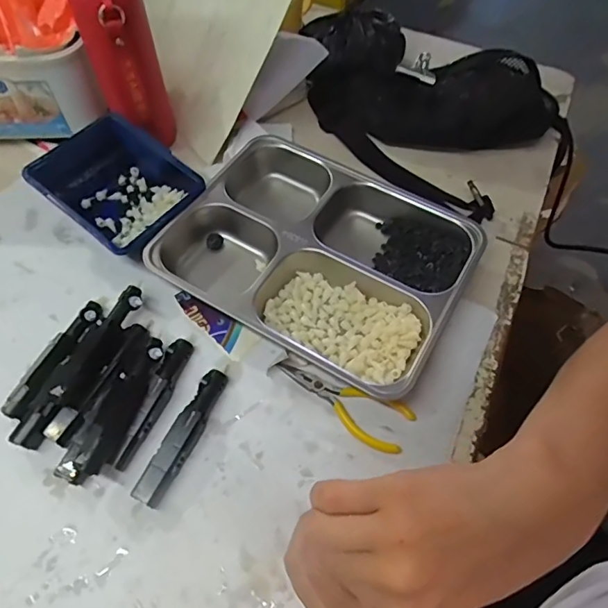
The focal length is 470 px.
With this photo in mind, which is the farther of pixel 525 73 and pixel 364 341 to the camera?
pixel 525 73

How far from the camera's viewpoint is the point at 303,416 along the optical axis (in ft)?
1.367

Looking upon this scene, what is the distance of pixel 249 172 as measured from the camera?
0.528 m

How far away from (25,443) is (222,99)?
398 millimetres

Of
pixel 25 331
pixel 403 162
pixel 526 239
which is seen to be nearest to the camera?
pixel 25 331

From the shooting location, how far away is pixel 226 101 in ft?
1.729

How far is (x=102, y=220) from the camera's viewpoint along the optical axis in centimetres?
50.5

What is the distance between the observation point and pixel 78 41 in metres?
0.467

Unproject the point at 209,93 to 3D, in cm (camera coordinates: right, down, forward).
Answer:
(-10.8, -24.1, 54.0)

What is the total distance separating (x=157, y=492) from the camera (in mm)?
385

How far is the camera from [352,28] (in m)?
0.573

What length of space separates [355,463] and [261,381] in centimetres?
10.9

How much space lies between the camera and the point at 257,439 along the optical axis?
1.354 feet

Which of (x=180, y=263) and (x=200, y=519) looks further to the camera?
(x=180, y=263)

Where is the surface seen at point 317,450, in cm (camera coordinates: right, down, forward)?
(1.2, 12.6, 40.6)

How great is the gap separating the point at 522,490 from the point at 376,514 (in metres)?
0.068

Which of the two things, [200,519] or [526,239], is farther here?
[526,239]

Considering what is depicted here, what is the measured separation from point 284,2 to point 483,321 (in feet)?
1.216

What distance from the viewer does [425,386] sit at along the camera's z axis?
0.419m

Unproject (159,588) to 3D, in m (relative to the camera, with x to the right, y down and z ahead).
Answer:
(-0.110, 0.217, 0.360)

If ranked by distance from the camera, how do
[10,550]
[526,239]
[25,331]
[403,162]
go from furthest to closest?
[403,162] > [526,239] > [25,331] > [10,550]

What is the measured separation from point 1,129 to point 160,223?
9.71 inches

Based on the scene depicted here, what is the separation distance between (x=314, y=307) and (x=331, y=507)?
0.254m
